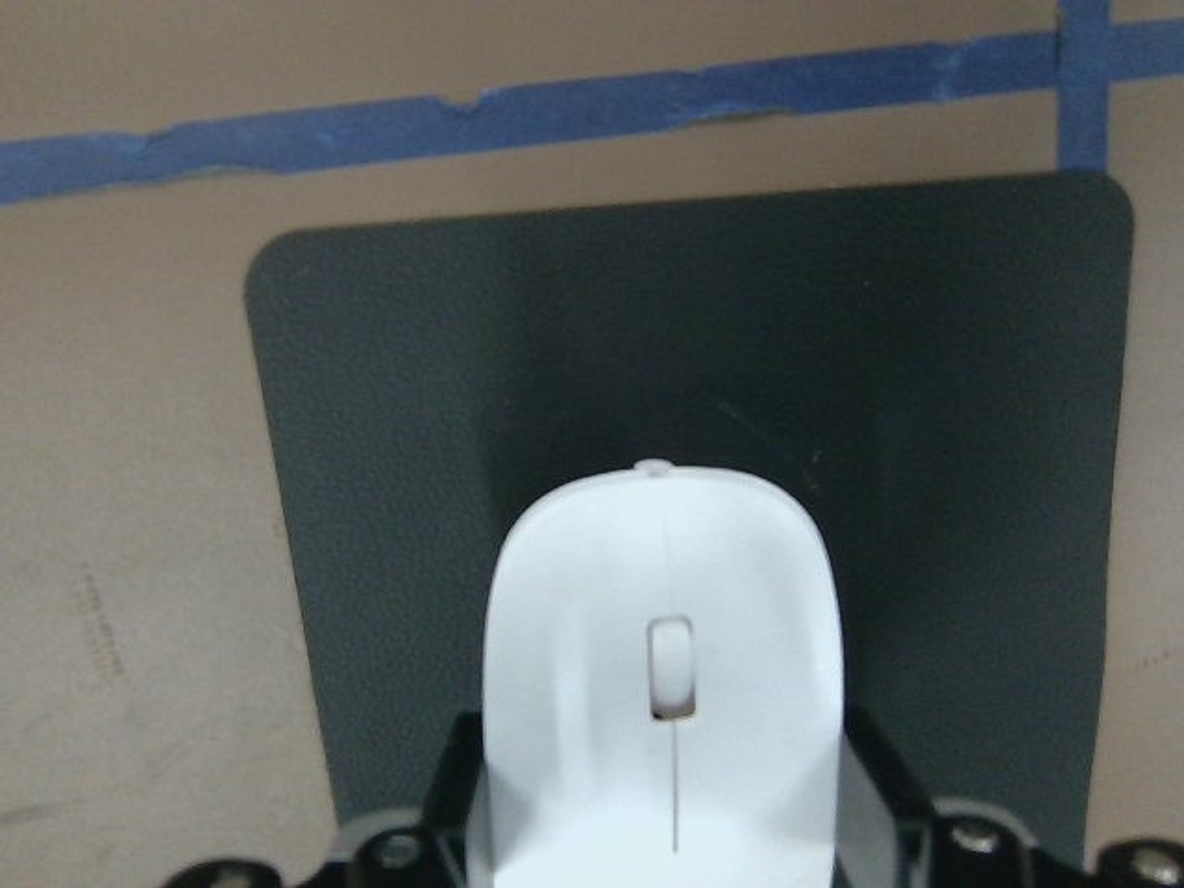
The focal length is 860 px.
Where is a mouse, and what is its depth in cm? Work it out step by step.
Pixel: (663, 676)
Edges: (483, 667), (840, 688)
Apparent span = sqrt((840 - 483)^2 + (688 - 667)^2) = 358 px
Physical span: about 5.7 cm
Depth = focal length * physical span / apparent span = 860 * 5.7 / 358 = 13.7 cm
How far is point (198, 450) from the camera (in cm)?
15.5
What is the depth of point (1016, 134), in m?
0.154
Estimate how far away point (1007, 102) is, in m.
0.153
